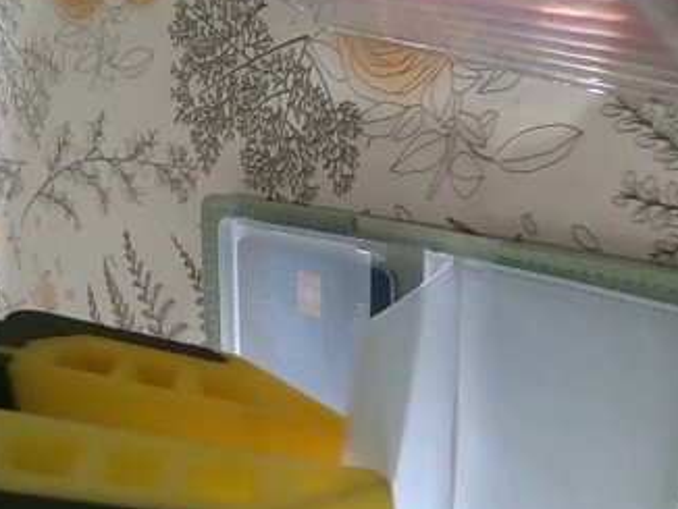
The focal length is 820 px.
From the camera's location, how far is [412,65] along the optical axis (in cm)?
17.9

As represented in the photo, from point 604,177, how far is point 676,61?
0.127 ft

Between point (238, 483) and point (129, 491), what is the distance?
1.5cm

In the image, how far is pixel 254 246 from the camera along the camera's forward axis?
21.3 centimetres

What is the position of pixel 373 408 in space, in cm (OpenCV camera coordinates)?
(0.6, 2.6, 13.9)

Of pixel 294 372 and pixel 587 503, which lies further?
pixel 294 372

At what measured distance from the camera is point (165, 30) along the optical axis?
248 mm

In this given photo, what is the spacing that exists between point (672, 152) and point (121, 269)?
0.20 meters

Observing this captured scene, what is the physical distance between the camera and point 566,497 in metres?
0.16

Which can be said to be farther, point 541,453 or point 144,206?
point 144,206

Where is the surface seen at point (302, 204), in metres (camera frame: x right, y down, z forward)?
(-0.009, -0.013, 0.214)

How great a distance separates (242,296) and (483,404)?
0.251 ft

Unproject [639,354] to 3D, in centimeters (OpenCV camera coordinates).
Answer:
(5.5, 1.8, 14.5)

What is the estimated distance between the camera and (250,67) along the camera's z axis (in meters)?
0.22

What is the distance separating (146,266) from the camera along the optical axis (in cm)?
27.6

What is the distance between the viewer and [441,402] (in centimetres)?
17.3

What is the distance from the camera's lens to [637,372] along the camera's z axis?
14.5 cm

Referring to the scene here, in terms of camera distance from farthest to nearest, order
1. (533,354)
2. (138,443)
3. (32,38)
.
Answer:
(32,38) > (533,354) > (138,443)

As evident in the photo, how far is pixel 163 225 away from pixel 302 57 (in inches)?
3.36

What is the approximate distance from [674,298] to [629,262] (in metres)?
0.01

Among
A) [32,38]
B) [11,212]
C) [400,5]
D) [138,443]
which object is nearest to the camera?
[138,443]

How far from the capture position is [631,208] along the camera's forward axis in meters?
0.15
